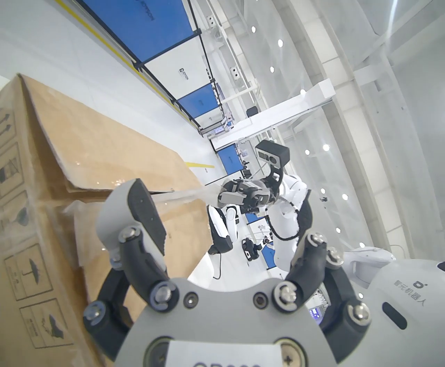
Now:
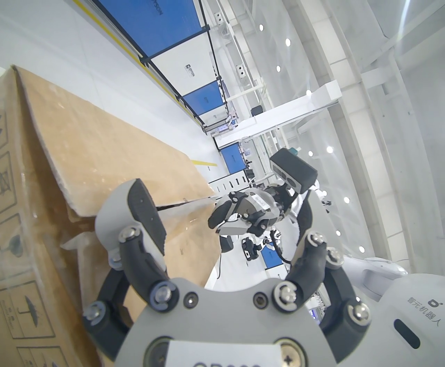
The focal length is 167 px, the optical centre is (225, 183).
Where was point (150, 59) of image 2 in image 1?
[143, 64]
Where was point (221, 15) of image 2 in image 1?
[213, 18]
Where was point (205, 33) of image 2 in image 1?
[197, 37]
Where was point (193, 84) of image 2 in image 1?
[187, 87]
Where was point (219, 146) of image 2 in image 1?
[216, 148]
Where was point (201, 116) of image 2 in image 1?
[196, 119]
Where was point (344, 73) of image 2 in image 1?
[337, 71]
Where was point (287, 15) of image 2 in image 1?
[278, 16]
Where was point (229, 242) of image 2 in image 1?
[229, 242]
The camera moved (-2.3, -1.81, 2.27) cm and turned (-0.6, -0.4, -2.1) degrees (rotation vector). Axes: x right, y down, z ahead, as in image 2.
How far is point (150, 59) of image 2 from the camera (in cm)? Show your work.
Same point in image 1: (143, 64)
Lens distortion: too large to triangulate
Depth by eye ~ 231.4 cm
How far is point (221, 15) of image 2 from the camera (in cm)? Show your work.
Same point in image 1: (213, 18)
Lens distortion: too large to triangulate
Depth by eye ~ 457.1 cm
